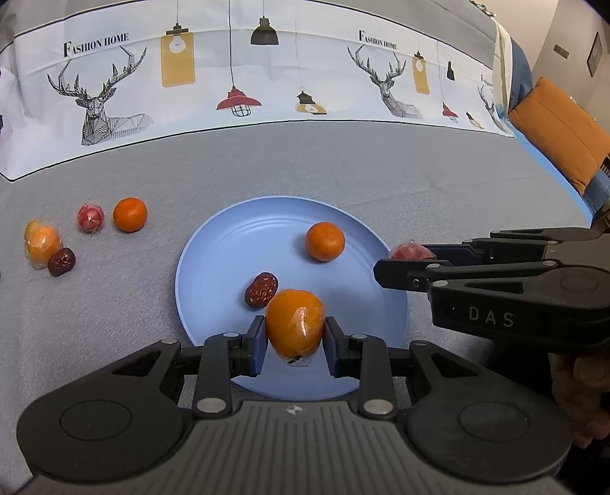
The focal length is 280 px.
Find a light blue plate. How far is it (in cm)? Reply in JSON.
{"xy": [214, 267], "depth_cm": 24.5}
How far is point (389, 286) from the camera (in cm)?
16.9
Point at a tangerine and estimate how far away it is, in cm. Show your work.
Pixel: (325, 241)
Edge pixels: (315, 223), (333, 260)
Apparent size = sqrt((333 - 315)**2 + (260 - 223)**2) = 41 px
Physical size ~ 3.8 cm
Distance = focal length * physical size / apparent size = 280 * 3.8 / 41 = 26.0 cm
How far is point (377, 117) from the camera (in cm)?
54.0
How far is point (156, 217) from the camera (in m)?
0.278
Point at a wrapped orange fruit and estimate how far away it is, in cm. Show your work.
Pixel: (294, 324)
Edge pixels: (289, 364), (297, 290)
Apparent size = sqrt((297 - 289)**2 + (364 - 290)**2) = 74 px
Physical size ~ 3.9 cm
Distance = focal length * physical size / apparent size = 280 * 3.9 / 74 = 14.8 cm
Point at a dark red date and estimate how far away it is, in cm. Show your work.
Pixel: (261, 289)
Edge pixels: (249, 306), (273, 274)
Apparent size = sqrt((273 - 249)**2 + (306 - 274)**2) = 40 px
Physical size ~ 3.4 cm
Distance = focal length * physical size / apparent size = 280 * 3.4 / 40 = 23.8 cm
